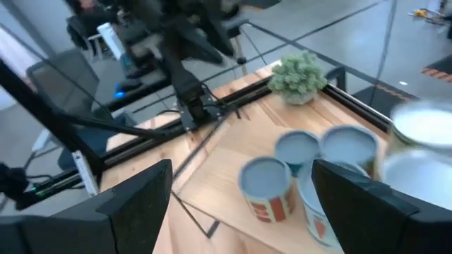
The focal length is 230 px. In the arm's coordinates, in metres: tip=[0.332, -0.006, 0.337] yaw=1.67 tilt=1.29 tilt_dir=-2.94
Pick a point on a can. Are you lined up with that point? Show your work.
Can: at (421, 128)
Going straight down, the gripper lands: below the image
Offset right in the image ≈ 0.150 m
Offset up in the image ≈ 0.096 m
Image right, in the arm's axes = (cos(yaw), sin(yaw)) = (cos(1.67), sin(1.67)) = (-0.099, 0.995)
Image up, in the arm's axes = (-sin(yaw), cos(yaw)) = (-0.995, -0.099)
Move = offset right · image right + offset up · image up = 0.150 · (-0.099, 0.995) + 0.096 · (-0.995, -0.099) = (-0.110, 0.140) m
Goal = tip + move = (0.332, -0.006) + (-0.110, 0.140) = (0.222, 0.134) m
Distance to move = √((-0.110)² + 0.140²) = 0.178 m
Lined up (within 0.02 m)? 0.178 ≥ 0.02, so no
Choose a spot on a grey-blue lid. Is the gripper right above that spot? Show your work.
Grey-blue lid: at (297, 147)
Going straight down, the gripper lands: below the image
Offset right in the image ≈ 0.044 m
Offset up in the image ≈ 0.172 m
Image right, in the arm's axes = (cos(yaw), sin(yaw)) = (cos(1.67), sin(1.67)) = (-0.099, 0.995)
Image up, in the arm's axes = (-sin(yaw), cos(yaw)) = (-0.995, -0.099)
Move = offset right · image right + offset up · image up = 0.044 · (-0.099, 0.995) + 0.172 · (-0.995, -0.099) = (-0.175, 0.027) m
Goal = tip + move = (0.332, -0.006) + (-0.175, 0.027) = (0.157, 0.021) m
Distance to move = √((-0.175)² + 0.027²) = 0.177 m
Lined up (within 0.02 m)? 0.177 ≥ 0.02, so no
